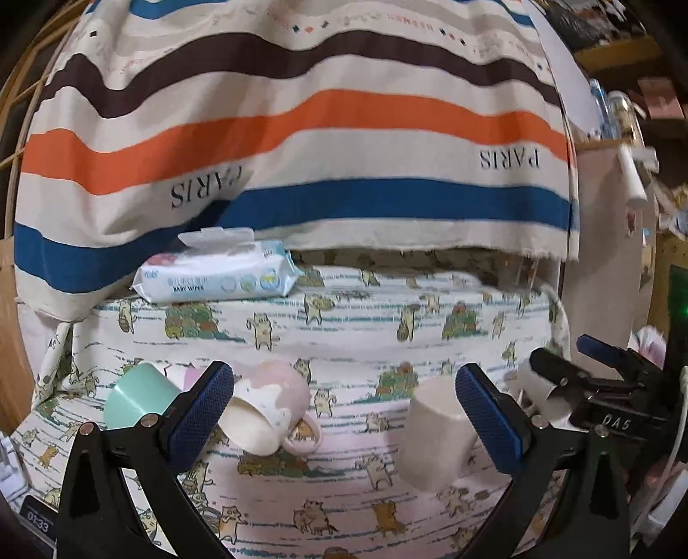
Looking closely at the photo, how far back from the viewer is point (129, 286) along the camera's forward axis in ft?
0.939

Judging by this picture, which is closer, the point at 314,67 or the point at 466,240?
the point at 314,67

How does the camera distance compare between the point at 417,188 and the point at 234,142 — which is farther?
the point at 417,188

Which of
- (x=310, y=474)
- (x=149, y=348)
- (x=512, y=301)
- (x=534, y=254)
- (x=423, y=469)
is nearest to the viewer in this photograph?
(x=423, y=469)

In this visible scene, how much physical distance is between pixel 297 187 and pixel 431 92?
10.76 inches

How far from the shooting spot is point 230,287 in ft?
0.959

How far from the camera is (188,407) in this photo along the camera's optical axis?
72mm

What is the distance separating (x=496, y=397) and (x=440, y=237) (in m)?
0.353

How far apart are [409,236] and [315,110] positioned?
0.765 ft

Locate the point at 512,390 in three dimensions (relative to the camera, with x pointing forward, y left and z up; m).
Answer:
(0.367, -0.297, -0.181)

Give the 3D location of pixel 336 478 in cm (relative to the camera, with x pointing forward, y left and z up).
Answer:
(21.7, 0.7, -19.3)

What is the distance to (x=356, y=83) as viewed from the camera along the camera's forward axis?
0.307 m

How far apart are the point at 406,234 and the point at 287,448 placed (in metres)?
0.327

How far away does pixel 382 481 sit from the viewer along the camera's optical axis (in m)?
0.213

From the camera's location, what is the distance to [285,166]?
333 millimetres

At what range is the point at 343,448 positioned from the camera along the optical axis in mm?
264

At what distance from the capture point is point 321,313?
1.099 ft

